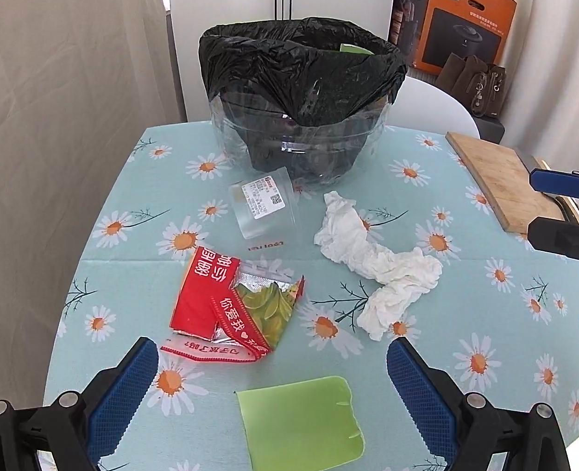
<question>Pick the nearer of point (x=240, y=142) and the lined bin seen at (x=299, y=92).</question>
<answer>The lined bin seen at (x=299, y=92)</answer>
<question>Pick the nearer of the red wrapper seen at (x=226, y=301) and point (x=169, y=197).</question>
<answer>The red wrapper seen at (x=226, y=301)</answer>
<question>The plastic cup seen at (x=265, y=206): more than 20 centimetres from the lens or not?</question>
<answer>Yes</answer>
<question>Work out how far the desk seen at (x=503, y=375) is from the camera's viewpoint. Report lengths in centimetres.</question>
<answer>21.7 centimetres</answer>
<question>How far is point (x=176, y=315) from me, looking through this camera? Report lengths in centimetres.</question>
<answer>24.1 centimetres</answer>
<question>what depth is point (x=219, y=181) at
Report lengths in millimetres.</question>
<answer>373 millimetres</answer>
